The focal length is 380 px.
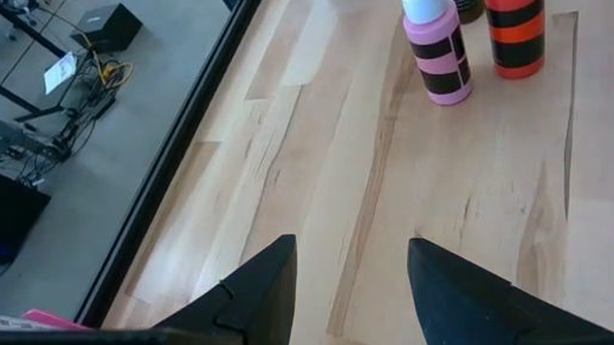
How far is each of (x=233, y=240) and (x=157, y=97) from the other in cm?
223.1

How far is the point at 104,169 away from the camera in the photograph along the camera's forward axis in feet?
7.26

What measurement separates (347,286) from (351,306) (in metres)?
0.01

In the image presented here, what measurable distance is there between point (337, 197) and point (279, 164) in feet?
0.24

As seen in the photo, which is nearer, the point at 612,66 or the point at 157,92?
the point at 612,66

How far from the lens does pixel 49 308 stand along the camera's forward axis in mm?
1805

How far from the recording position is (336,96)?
358mm

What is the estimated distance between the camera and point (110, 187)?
2.08 m

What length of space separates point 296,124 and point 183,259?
0.16 meters

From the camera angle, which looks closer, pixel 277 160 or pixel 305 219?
pixel 305 219

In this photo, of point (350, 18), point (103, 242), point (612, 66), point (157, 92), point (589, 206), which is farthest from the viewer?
point (157, 92)

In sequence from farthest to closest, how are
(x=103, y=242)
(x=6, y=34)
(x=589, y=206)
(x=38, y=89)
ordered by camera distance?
(x=6, y=34)
(x=38, y=89)
(x=103, y=242)
(x=589, y=206)

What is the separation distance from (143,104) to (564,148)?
247.6 cm

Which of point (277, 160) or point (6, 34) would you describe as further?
point (6, 34)

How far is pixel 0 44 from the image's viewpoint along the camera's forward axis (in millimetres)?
4040

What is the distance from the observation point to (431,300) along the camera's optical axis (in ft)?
0.29

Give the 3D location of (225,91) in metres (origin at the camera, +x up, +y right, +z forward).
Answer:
(0.094, -0.095, 0.453)

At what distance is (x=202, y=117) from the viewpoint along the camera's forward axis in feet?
1.47

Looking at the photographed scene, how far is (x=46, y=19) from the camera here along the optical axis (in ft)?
12.37

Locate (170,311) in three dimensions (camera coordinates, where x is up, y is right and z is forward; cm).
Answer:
(-11.8, -11.6, 32.3)

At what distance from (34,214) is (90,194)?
0.44m

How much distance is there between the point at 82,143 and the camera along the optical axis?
2507mm

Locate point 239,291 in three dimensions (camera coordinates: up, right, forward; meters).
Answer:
(-0.022, -0.013, 0.072)
